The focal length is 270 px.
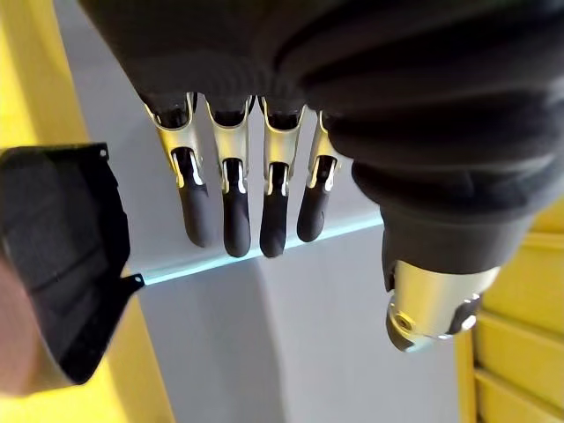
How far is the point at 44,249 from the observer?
0.160m

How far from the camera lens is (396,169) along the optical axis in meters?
0.064

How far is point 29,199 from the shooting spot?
0.482ft

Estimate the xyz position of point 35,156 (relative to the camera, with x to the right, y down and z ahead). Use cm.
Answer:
(-15.0, -3.8, 15.7)

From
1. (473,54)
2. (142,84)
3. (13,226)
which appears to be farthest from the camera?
(13,226)

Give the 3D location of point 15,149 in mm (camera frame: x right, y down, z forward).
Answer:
(-151, -40, 145)

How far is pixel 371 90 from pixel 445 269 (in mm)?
66

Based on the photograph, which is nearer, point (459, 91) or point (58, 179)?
point (459, 91)

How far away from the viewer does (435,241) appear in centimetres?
7.5

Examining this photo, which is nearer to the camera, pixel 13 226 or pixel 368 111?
pixel 368 111

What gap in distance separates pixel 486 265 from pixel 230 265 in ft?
2.327

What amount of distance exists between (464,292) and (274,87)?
0.446ft

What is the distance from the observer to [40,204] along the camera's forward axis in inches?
6.20

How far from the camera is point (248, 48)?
0.182ft

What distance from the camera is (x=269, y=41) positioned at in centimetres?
5.2

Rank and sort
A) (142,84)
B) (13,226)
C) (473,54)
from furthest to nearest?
(13,226) → (142,84) → (473,54)

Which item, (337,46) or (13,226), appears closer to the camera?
(337,46)

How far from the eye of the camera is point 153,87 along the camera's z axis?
2.69 inches

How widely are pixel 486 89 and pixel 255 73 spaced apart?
4.6 cm

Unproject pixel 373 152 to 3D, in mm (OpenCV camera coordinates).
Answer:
(19, -16, 61)

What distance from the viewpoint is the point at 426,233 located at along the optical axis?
7.5 centimetres
